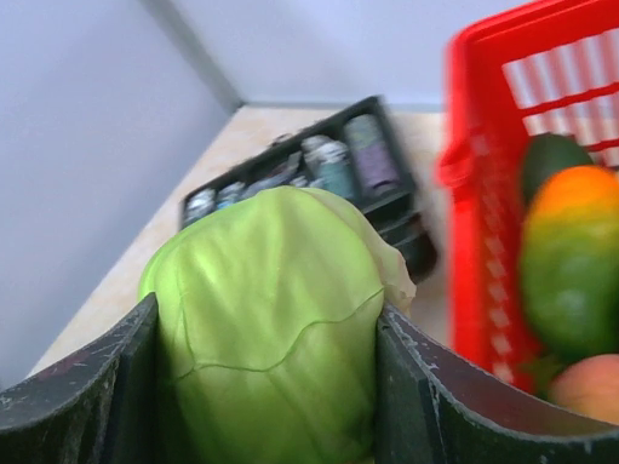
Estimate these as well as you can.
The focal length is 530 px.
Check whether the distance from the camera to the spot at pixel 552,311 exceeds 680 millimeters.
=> no
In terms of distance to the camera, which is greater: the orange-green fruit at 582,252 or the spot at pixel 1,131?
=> the spot at pixel 1,131
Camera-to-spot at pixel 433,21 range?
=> 649 millimeters
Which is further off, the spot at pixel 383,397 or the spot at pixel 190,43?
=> the spot at pixel 190,43
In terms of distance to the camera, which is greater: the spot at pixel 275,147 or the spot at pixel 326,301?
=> the spot at pixel 275,147
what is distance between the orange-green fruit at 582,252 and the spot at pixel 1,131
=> 803 millimeters
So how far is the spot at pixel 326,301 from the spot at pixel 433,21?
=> 616 millimeters
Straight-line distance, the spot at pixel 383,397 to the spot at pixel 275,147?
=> 666 millimeters
